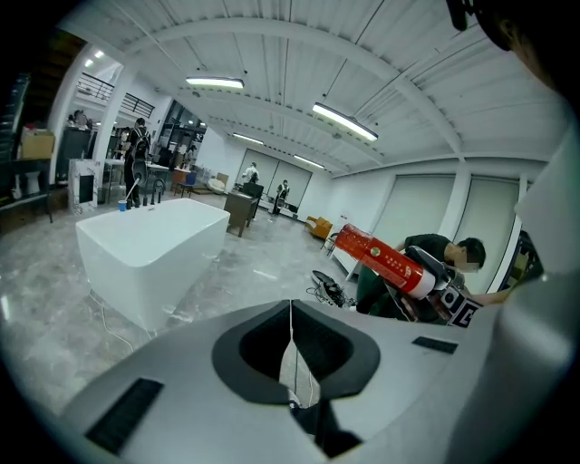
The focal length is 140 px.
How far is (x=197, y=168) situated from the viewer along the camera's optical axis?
501.5 cm

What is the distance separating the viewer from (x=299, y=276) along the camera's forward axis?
6.659 ft

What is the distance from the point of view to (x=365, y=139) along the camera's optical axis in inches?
94.63

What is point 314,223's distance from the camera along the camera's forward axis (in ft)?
17.066

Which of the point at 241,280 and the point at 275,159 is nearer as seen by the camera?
the point at 241,280

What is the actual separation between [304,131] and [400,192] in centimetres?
284.8

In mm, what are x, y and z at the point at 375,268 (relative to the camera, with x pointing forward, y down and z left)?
(217, 61, -155)

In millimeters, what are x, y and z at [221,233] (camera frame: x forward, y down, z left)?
(1631, -17, 847)

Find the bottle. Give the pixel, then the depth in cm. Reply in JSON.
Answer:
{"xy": [384, 263], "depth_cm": 20.4}

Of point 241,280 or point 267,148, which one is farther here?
point 267,148

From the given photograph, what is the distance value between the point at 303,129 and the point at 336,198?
9.539 ft

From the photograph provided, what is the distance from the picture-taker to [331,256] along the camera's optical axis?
3.458 meters

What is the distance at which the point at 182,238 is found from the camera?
0.791 metres

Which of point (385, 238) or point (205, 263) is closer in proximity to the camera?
point (205, 263)

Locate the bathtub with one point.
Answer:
(149, 250)

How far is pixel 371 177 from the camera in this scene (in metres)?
3.443

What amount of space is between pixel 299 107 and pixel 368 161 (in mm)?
2454

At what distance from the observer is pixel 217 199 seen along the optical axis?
4.682 metres

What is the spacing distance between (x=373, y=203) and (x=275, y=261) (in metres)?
2.824
